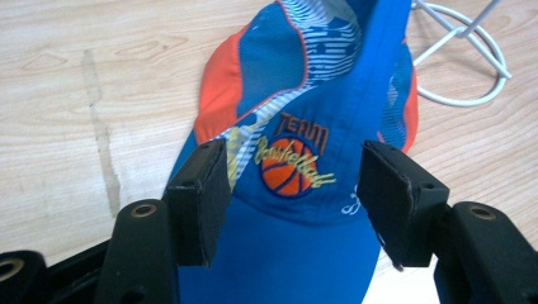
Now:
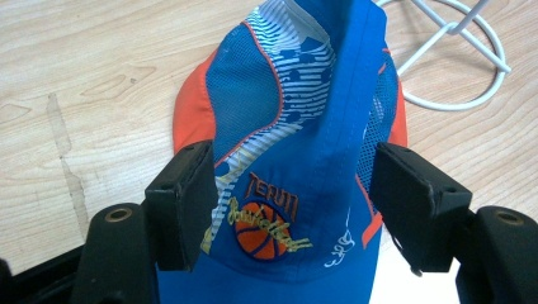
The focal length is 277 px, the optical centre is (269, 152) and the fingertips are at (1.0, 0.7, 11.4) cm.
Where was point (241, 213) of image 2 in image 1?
[270, 150]
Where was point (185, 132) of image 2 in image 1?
[213, 93]
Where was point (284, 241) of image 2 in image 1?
[310, 175]
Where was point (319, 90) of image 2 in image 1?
[342, 62]
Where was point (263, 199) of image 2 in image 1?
[293, 134]
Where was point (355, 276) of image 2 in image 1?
[367, 233]
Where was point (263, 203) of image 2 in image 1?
[293, 138]
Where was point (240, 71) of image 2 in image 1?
[271, 41]
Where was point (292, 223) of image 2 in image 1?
[320, 156]
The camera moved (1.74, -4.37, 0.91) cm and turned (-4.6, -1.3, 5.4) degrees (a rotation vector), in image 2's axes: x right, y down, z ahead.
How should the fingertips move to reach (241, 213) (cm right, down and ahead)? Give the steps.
In image 1: (270, 150)
Lens distortion: small
Corrected for the turn = (270, 150) rotated by (4.6, 1.3, -5.4) degrees = (275, 127)
Shift in y = 127 - 213 = -86 px
Pixels from centre = 127 - 152 = -25 px
Depth = (focal length * move down - pixels from centre * move ahead) / shift = (277 * (-4.37) - (-25) * 0.91) / (-86) = (-1210.49 - (-22.75)) / (-86) = -1187.74 / (-86) = 13.8 cm
Right of the camera = (x - centre x) * depth / focal length = (241 - 269) * 13.8 / 277 = -1.4 cm
Down from the camera = (y - centre y) * depth / focal length = (213 - 152) * 13.8 / 277 = 3.0 cm
From the fingertips = (right, down, depth) - fingertips = (-1.4, 3.0, 13.8) - (1.0, 0.7, 11.4) = (-2.4, 2.3, 2.4) cm
If I closed now, would that point be between the fingertips? no
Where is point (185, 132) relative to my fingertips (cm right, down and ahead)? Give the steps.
In image 1: (213, 93)
Lens distortion: small
Corrected for the turn = (213, 93) rotated by (4.6, 1.3, -5.4) degrees = (212, 75)
Shift in y = 75 - 132 = -57 px
Pixels from centre = 75 - 152 = -77 px
Depth = (focal length * move down - pixels from centre * move ahead) / shift = (277 * (-4.37) - (-77) * 0.91) / (-57) = (-1210.49 - (-70.07)) / (-57) = -1140.42 / (-57) = 20.0 cm
Right of the camera = (x - centre x) * depth / focal length = (185 - 269) * 20.0 / 277 = -6.1 cm
Down from the camera = (y - centre y) * depth / focal length = (132 - 152) * 20.0 / 277 = -1.4 cm
From the fingertips = (right, down, depth) - fingertips = (-6.1, -1.4, 20.0) - (1.0, 0.7, 11.4) = (-7.1, -2.1, 8.6) cm
If I closed now, would that point be between the fingertips? no
